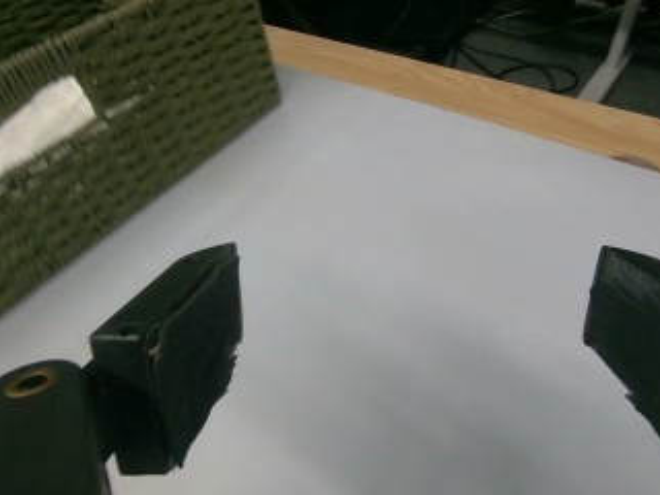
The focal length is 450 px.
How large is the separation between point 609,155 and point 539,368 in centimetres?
21.3

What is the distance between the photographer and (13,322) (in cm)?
28.8

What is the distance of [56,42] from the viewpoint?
10.05 inches

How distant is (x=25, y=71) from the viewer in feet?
0.819

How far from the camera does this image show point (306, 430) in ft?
0.702

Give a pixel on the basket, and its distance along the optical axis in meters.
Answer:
(139,114), 0.308 meters

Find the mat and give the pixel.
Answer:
(417,186)

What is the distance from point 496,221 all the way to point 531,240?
1.00 inches

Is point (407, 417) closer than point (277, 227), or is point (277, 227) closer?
point (407, 417)

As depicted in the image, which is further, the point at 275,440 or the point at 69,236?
the point at 69,236

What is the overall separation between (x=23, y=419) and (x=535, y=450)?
199mm

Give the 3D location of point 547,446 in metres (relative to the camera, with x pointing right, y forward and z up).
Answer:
(0.098, 0.192, -0.089)

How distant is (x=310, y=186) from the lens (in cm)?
33.0

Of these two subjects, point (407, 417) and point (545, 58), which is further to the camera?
point (545, 58)

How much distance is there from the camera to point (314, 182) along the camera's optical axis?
0.331 meters

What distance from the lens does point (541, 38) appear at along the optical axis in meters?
1.643

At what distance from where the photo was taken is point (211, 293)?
0.081m

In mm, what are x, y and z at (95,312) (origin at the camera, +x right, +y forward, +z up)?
(-140, 282, -39)
